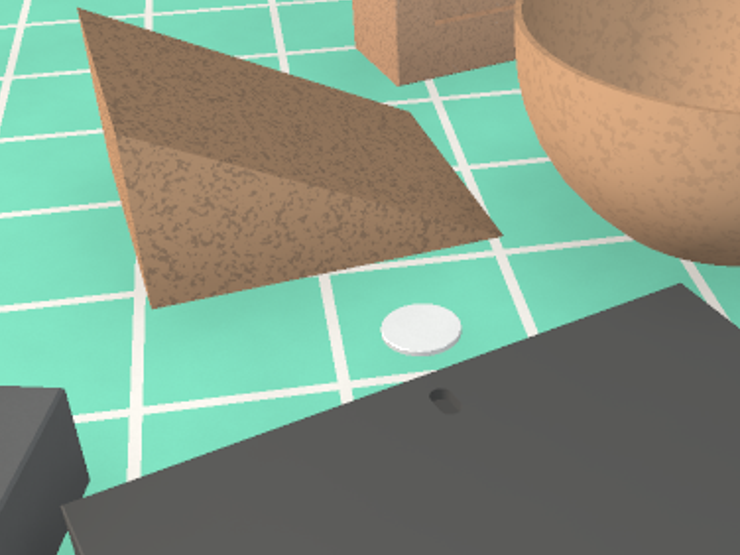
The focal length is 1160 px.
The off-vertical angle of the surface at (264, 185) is 1°.
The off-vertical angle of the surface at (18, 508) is 0°.
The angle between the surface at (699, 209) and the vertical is 22°.
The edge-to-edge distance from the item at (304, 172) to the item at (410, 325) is 0.028m.
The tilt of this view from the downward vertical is 56°.
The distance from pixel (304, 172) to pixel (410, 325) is 0.057m.
